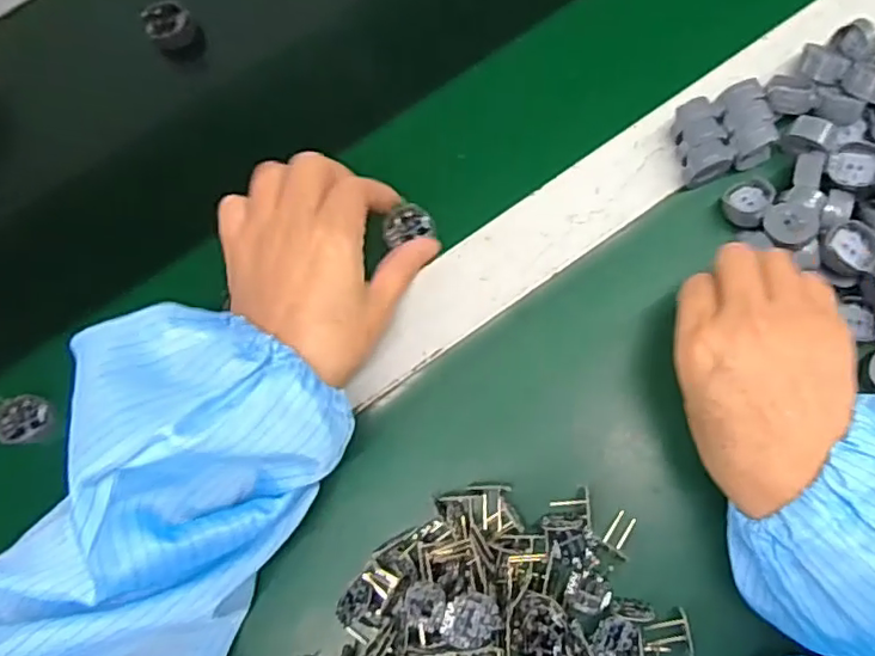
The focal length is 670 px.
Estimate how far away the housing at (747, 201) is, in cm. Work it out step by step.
Edges: (720, 201), (773, 201)
Physical size ≈ 3.0 cm
Size in the image = 773 − 720 = 53 px
Depth = focal length × physical size / size in the image = 670 × 3.0 / 53 = 37.9 cm
